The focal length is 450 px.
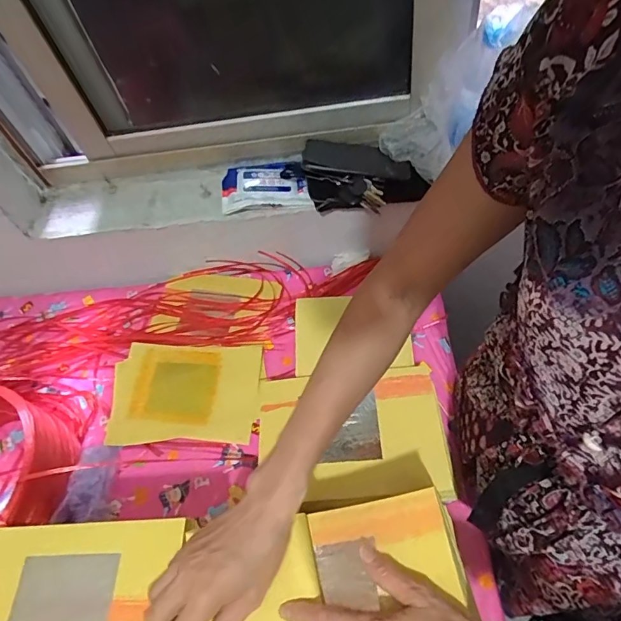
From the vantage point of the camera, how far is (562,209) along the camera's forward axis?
0.834 ft

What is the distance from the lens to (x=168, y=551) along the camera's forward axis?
44.2 centimetres

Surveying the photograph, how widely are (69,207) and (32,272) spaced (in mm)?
158

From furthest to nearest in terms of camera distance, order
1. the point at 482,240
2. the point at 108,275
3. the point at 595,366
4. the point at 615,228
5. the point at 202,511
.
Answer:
the point at 108,275 > the point at 202,511 > the point at 482,240 > the point at 595,366 > the point at 615,228

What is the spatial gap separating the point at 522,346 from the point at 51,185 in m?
0.87

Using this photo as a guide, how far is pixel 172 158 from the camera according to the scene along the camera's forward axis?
0.78 metres

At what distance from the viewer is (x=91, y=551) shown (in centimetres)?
45.8

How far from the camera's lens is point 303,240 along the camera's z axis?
0.81m

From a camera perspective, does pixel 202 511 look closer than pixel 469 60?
No

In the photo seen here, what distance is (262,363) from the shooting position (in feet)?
2.36

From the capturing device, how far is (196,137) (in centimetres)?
74.4

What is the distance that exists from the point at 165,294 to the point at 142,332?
0.270ft

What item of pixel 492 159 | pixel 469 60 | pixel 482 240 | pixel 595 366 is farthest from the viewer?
pixel 469 60

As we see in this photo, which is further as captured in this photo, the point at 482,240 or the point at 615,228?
the point at 482,240

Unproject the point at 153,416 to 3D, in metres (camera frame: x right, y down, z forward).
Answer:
(-0.249, 0.167, 0.714)

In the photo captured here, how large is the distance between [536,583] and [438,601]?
202mm

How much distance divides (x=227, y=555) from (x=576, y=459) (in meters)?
0.27

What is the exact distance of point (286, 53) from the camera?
88.9 centimetres

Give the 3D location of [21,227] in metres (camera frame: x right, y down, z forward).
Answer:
(-0.528, -0.152, 0.827)

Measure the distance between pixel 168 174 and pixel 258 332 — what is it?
1.064 feet

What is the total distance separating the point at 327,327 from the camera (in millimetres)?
650

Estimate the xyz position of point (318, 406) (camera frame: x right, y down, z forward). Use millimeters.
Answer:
(7, 84, 394)

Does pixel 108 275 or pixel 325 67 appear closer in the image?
pixel 108 275
